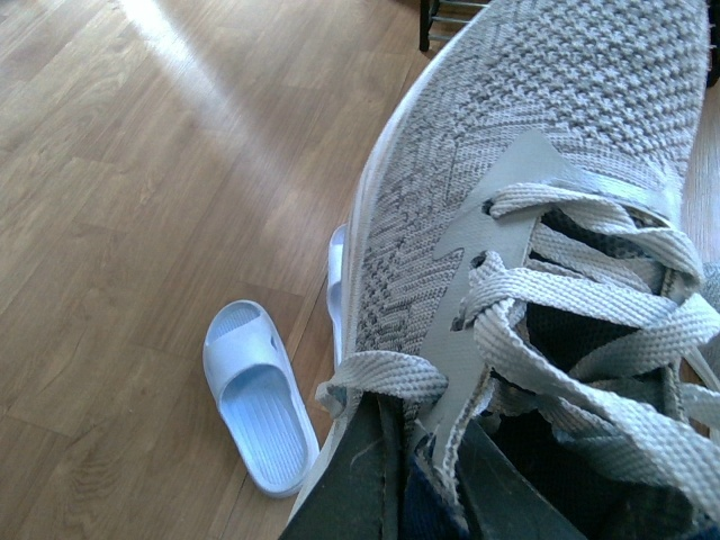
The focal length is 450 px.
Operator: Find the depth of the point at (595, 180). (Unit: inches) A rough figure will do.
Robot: 4 inches
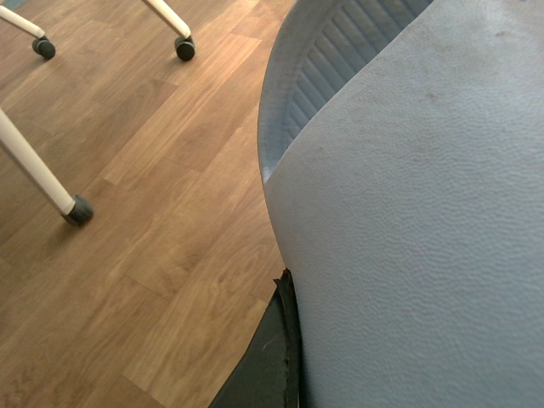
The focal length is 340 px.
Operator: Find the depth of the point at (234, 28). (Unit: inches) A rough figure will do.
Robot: 41 inches
